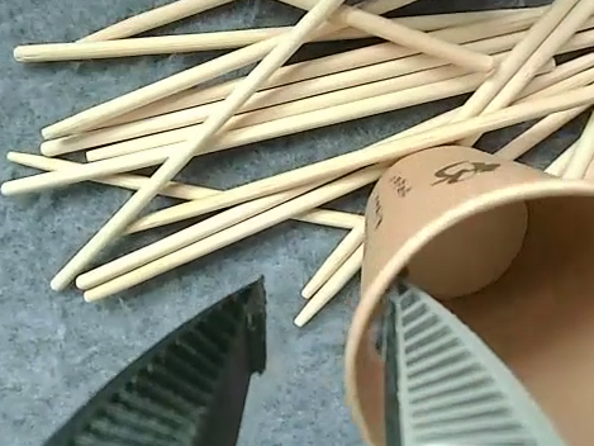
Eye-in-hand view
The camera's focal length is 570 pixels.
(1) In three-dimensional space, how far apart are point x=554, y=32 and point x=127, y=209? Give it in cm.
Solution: 15.1 cm.
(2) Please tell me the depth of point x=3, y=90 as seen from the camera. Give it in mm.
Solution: 206 mm.
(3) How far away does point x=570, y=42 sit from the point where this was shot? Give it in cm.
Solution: 18.0 cm.
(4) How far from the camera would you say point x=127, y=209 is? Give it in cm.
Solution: 20.4 cm.
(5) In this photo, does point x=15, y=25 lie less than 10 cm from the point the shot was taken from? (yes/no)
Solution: No.
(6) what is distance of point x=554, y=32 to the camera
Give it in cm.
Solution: 17.5 cm.
